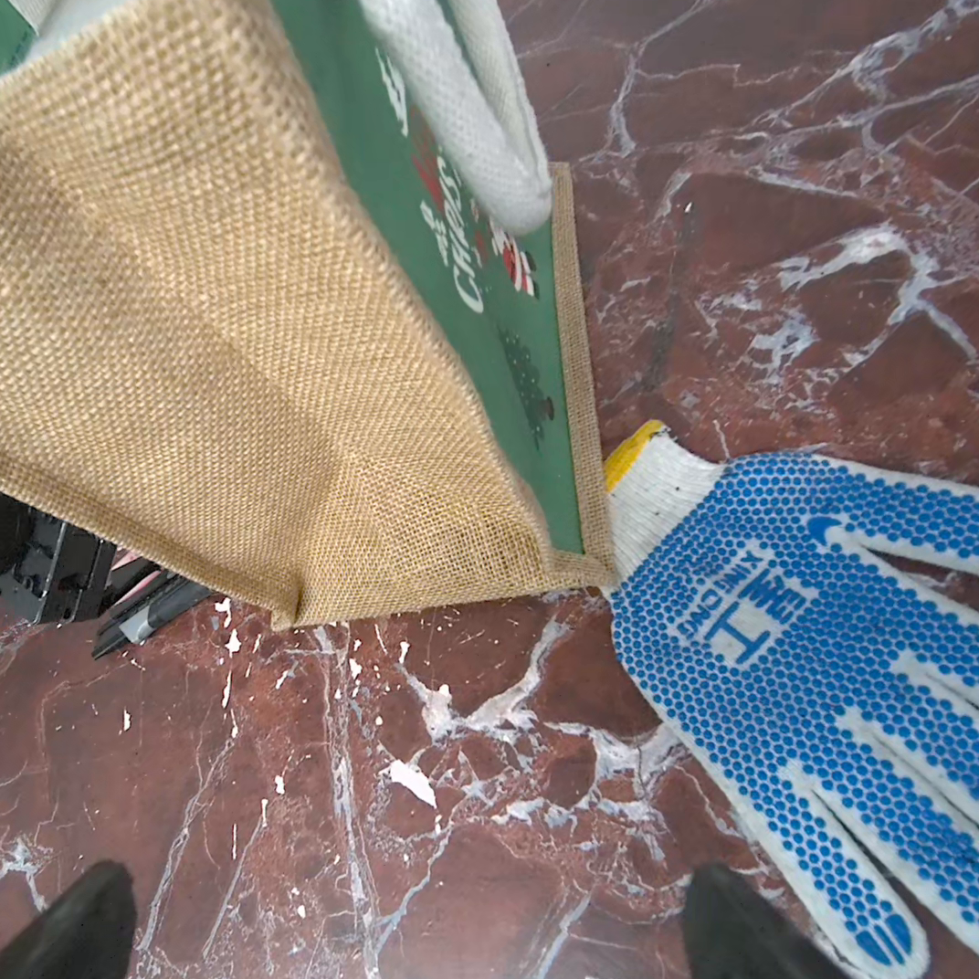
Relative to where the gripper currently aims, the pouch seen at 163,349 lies 7.7 cm to the left and 5.1 cm up.
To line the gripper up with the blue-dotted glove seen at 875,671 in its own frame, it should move 17.6 cm to the right and 5.7 cm down.
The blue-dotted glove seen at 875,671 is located 22.3 cm from the end effector's fingertips.
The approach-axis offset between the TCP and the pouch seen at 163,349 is 13.4 cm.
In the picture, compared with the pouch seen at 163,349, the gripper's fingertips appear lower.
